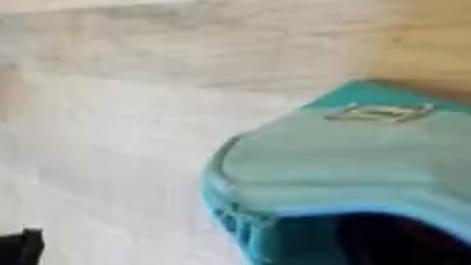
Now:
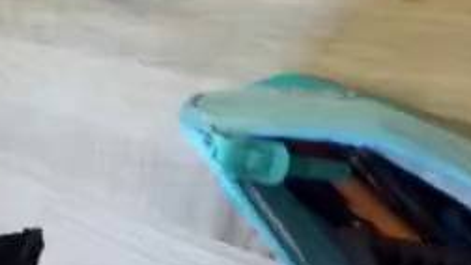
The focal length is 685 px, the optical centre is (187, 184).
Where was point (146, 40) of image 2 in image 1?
[197, 58]
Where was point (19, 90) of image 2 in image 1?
[90, 130]
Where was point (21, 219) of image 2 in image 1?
out of view
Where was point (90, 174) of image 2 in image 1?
[167, 218]
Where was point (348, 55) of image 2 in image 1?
[428, 44]
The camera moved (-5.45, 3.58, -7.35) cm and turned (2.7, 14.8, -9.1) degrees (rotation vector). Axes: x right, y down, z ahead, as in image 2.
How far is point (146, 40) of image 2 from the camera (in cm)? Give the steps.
Match in image 1: (197, 58)
Lens distortion: small
With the camera's turn undone = (197, 58) rotated by (-2.7, -14.8, 9.1) degrees = (36, 77)
Disparity in x = 36 - 146 = -110 px
Pixels from centre = 36 - 187 = -151 px
Depth = (focal length * move right - pixels from centre * move ahead) / disparity = (685 * (-5.45) - (-151) * (-7.35)) / (-110) = (-3733.25 - 1109.85) / (-110) = -4843.1 / (-110) = 44.0 cm
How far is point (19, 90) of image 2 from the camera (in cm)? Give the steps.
Match in image 1: (90, 130)
Lens distortion: small
With the camera's turn undone = (90, 130) rotated by (-2.7, -14.8, 9.1) degrees = (-92, 129)
Disparity in x = -92 - 19 = -111 px
Pixels from centre = -92 - 187 = -279 px
Depth = (focal length * move right - pixels from centre * move ahead) / disparity = (685 * (-5.45) - (-279) * (-7.35)) / (-111) = (-3733.25 - 2050.65) / (-111) = -5783.9 / (-111) = 52.1 cm
